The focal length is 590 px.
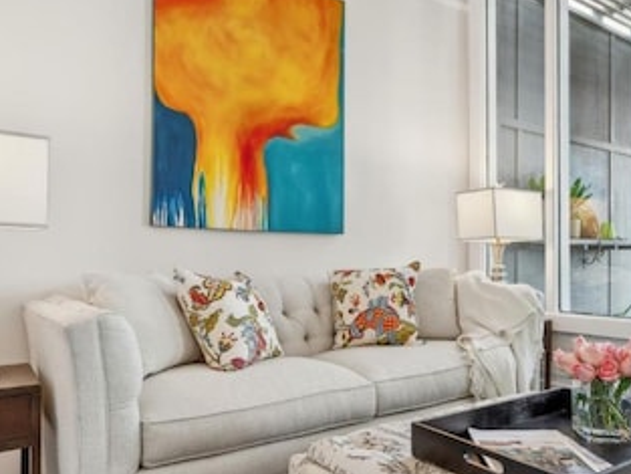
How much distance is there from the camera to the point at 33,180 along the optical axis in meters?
1.86

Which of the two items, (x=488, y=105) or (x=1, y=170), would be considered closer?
(x=1, y=170)

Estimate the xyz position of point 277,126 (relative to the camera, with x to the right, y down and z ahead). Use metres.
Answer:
(-0.19, -0.56, 3.05)

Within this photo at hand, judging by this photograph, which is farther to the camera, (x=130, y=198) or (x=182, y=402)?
(x=130, y=198)

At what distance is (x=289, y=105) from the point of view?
10.2 feet

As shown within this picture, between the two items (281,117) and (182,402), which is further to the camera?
(281,117)

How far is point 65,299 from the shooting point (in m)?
2.17

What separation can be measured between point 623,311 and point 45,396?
110 inches

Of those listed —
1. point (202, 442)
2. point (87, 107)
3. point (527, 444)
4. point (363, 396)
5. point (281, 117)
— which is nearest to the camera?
point (527, 444)

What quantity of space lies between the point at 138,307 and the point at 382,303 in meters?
1.13

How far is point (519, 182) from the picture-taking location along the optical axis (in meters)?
3.68

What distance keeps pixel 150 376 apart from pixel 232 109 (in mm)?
1390

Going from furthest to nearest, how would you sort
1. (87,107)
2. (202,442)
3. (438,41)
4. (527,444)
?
(438,41) → (87,107) → (202,442) → (527,444)

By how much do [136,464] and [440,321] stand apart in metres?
1.71

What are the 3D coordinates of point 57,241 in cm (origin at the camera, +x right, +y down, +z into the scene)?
(-105, 2, 247)

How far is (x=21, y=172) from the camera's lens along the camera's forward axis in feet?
6.00

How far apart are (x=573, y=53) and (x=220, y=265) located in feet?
7.94

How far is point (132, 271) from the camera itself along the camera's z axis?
264 cm

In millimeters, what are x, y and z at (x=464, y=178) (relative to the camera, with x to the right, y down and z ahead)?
(1006, -384, 3889)

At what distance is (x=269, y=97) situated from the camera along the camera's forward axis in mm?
3029

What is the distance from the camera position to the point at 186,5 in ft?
9.20

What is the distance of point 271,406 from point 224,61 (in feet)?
5.67

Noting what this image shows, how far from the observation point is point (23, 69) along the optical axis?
8.02ft
